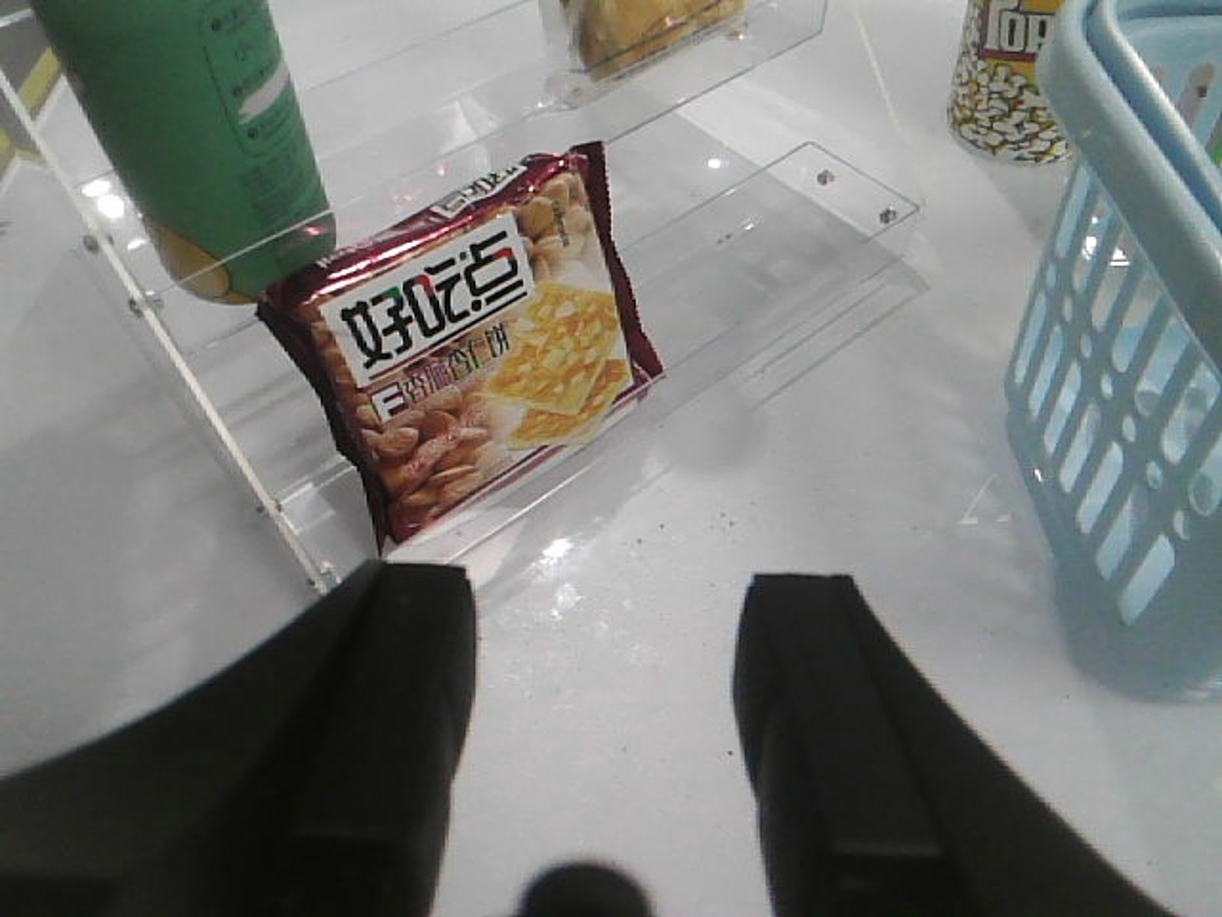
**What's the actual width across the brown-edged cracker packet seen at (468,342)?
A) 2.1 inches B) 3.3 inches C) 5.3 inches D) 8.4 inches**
C

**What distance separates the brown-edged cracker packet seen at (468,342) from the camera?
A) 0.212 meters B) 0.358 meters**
B

